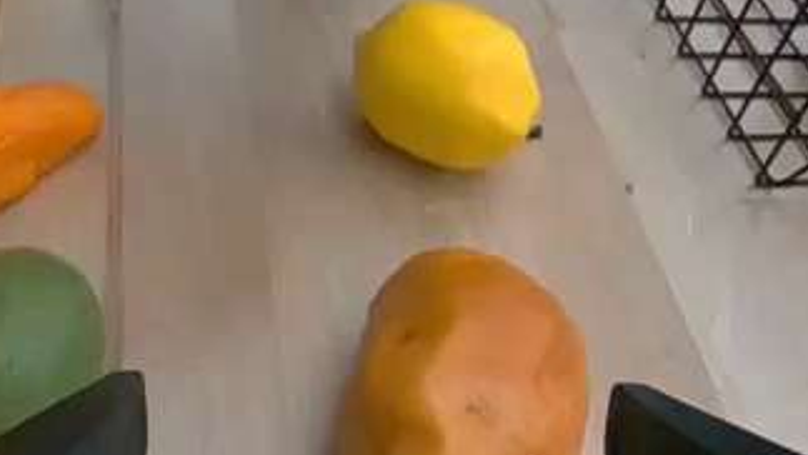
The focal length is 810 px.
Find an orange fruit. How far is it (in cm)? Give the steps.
Location: (464, 416)
Endpoints: (346, 391), (584, 442)
Span in pixels = sqrt((584 - 346)^2 + (442 - 391)^2) = 243 px
Actual span: about 5.8 cm
Depth = focal length * actual span / span in pixels = 810 * 5.8 / 243 = 19.3 cm
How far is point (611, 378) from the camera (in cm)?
25.8
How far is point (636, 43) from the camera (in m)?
0.360
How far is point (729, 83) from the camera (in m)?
0.354
